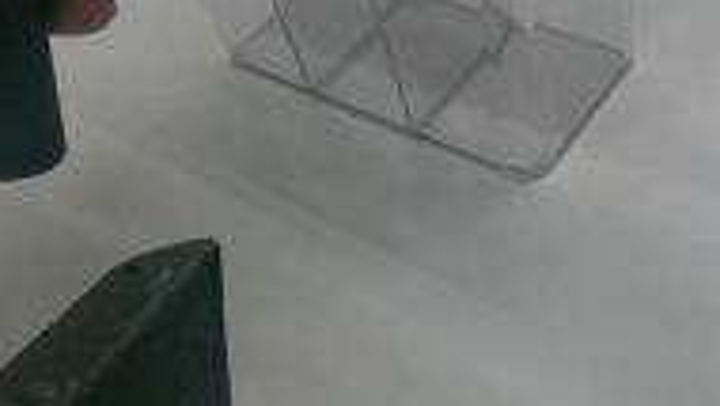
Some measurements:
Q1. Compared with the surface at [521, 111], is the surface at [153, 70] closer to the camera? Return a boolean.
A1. False

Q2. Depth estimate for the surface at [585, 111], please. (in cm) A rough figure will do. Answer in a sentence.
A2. I'd estimate 23 centimeters.

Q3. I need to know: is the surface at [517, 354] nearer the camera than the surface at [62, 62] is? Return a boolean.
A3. True

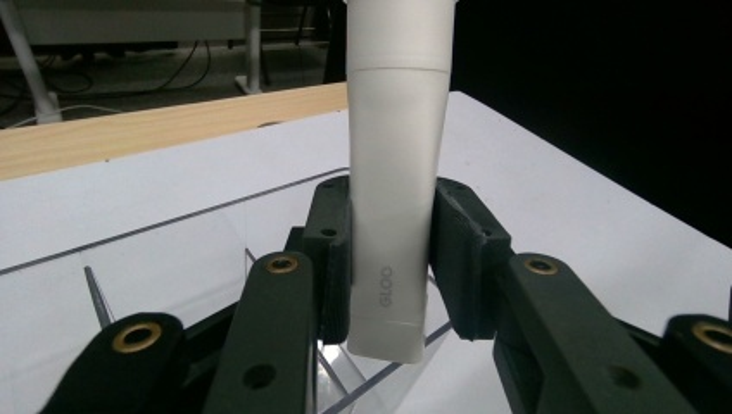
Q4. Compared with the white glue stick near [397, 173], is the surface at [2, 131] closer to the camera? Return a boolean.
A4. False

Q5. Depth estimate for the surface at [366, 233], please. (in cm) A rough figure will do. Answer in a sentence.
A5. I'd estimate 10 centimeters.

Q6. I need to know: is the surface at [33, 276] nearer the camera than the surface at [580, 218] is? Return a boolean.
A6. True

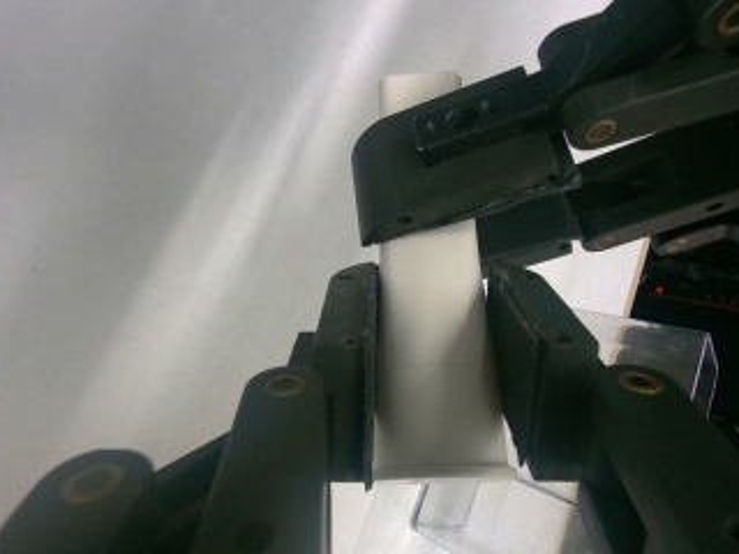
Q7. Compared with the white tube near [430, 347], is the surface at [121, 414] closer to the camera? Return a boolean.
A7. False

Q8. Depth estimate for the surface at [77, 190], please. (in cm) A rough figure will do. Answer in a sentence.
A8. I'd estimate 12 centimeters.

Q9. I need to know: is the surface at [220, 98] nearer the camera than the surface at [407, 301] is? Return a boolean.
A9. False

